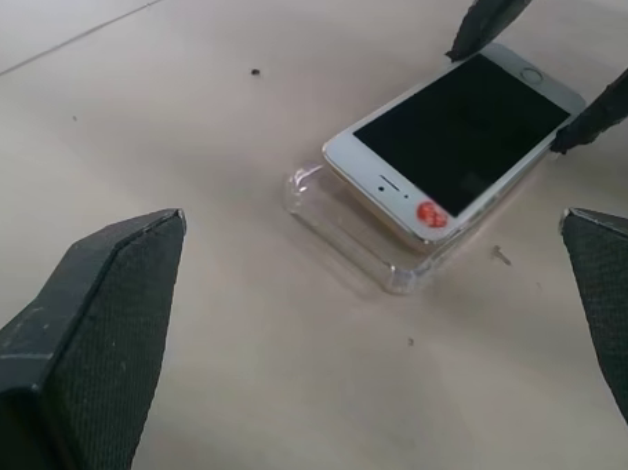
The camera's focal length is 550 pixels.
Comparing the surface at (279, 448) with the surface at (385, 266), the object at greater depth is the surface at (385, 266).
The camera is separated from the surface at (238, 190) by 18.3cm.
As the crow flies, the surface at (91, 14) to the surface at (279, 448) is 21.3cm.
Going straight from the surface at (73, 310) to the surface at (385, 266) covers 12.1cm.
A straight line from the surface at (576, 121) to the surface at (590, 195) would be 3.1cm long.
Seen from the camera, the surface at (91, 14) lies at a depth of 24.5cm.
